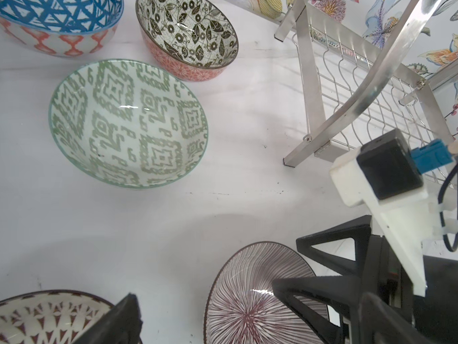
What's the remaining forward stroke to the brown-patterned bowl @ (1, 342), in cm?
approx. 2.6 centimeters
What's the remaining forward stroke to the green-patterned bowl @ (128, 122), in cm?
approx. 16.9 centimeters
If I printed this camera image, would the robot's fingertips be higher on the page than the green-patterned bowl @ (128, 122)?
no
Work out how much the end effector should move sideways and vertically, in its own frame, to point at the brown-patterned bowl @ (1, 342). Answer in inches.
left 6.3 inches, down 2.6 inches
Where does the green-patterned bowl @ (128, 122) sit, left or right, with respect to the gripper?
left
